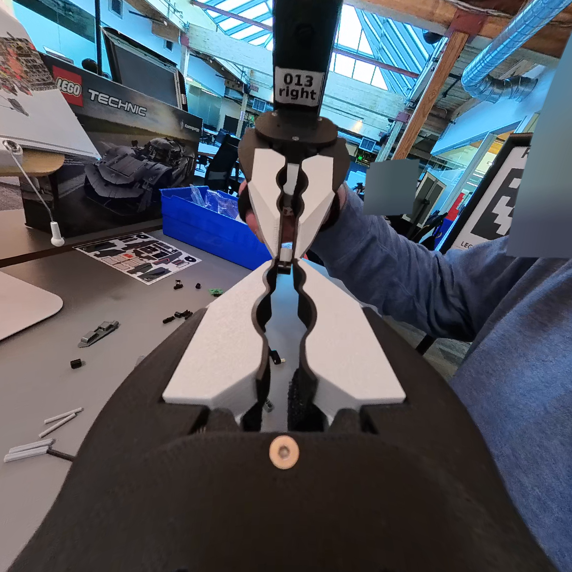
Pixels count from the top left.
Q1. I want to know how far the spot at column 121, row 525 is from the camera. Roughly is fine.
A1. Maybe 4 cm.

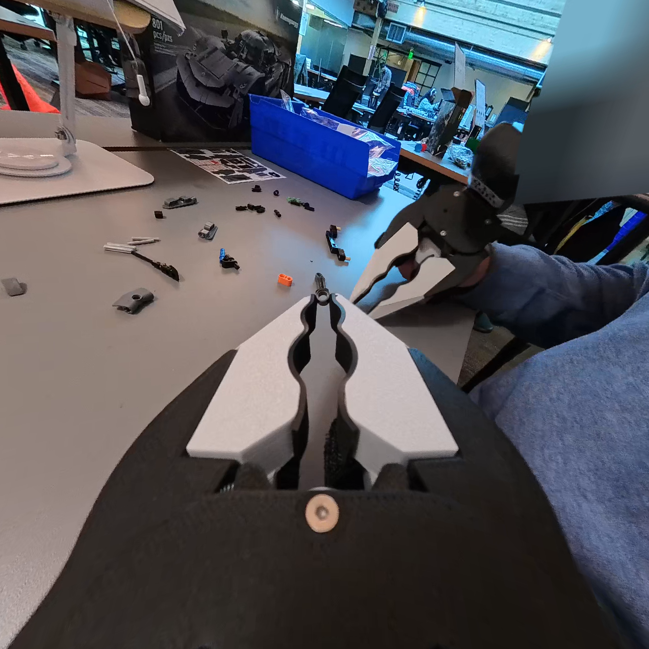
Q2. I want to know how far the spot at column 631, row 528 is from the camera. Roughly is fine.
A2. Maybe 13 cm.

